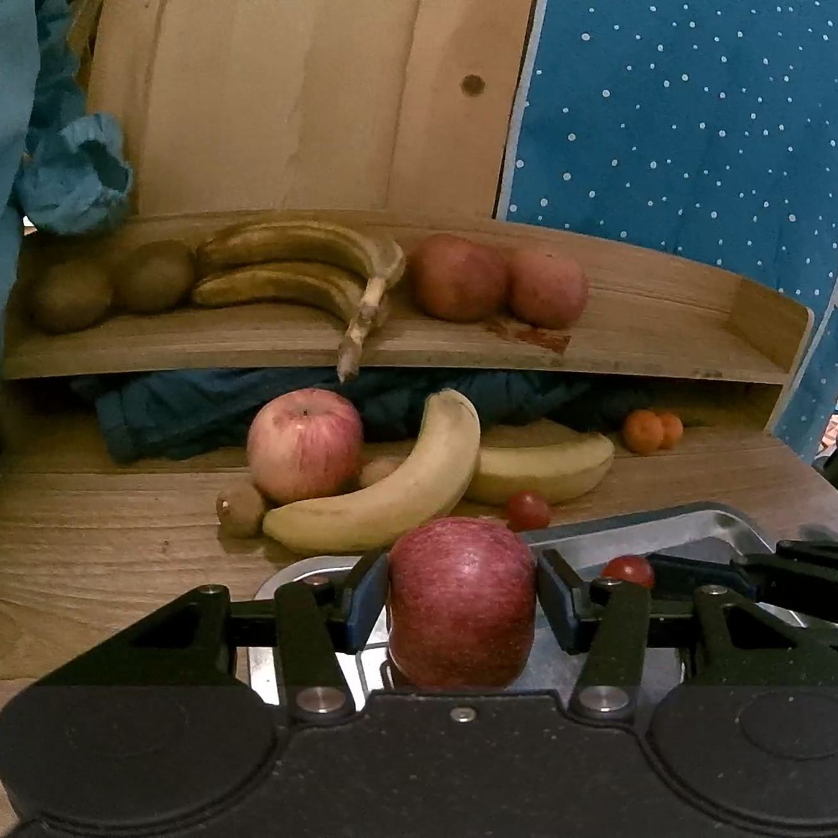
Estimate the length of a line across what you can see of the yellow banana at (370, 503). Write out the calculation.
Real size ≈ 11.2 cm
Edges: (301, 553), (479, 425)
Size in the image = √((479 - 301)² + (553 - 425)²) = 219 px
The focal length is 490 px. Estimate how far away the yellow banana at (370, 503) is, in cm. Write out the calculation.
Depth = focal length × real size / size in the image = 490 × 11.2 / 219 = 25.1 cm
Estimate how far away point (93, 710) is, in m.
0.04
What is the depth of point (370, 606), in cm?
11.1
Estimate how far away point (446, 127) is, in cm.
31.0
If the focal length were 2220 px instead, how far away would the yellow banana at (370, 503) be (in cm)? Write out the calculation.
Depth = focal length × real size / size in the image = 2220 × 11.2 / 219 = 113.5 cm
